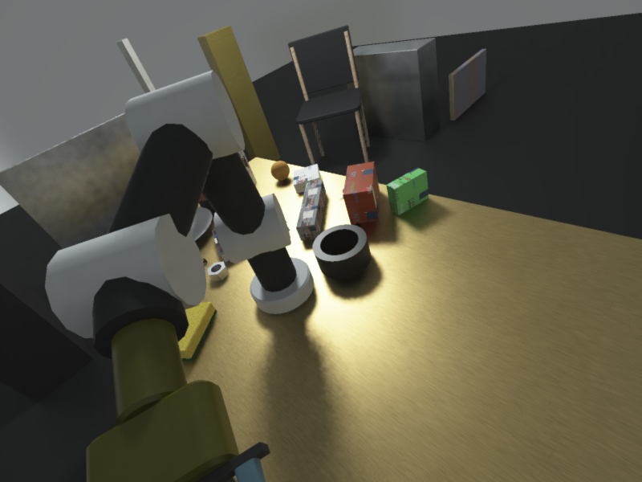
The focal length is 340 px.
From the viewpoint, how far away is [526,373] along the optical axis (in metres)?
0.435

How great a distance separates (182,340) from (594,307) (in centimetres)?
64.0

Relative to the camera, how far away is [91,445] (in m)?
0.221

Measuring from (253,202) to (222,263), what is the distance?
30.5 cm

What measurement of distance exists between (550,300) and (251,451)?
0.480 meters

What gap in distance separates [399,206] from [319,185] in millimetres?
225

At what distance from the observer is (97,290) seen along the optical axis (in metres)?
0.283

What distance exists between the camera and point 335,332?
56.0 cm

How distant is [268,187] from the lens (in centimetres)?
101.7

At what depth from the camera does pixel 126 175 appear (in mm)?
1204

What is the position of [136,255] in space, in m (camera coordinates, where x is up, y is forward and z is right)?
(-0.012, 0.283, -0.152)

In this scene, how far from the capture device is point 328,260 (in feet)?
2.052

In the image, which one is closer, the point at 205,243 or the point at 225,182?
the point at 225,182

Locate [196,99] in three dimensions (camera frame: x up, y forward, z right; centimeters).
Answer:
(14.9, 35.9, -13.1)

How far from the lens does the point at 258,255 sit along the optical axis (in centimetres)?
56.5

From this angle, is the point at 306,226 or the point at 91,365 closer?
the point at 306,226

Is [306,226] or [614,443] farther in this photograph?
[306,226]

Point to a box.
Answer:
(311, 210)
